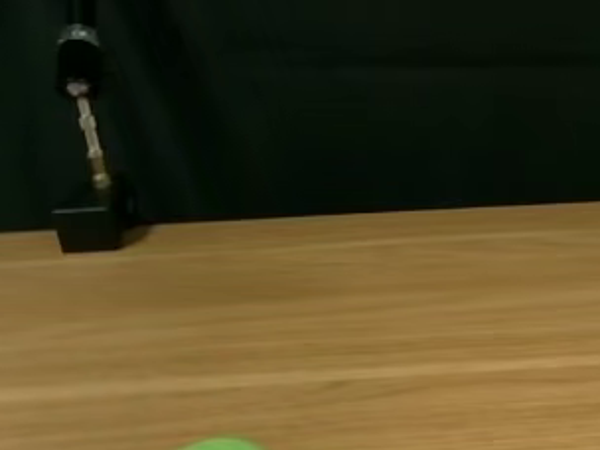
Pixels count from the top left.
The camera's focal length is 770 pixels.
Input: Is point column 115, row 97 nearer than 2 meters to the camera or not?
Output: yes
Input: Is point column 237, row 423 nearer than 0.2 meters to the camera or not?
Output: no
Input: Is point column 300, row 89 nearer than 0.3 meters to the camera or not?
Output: no
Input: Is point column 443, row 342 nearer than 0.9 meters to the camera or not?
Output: yes
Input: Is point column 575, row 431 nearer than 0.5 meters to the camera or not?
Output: yes
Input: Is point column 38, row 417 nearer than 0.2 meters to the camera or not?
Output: no
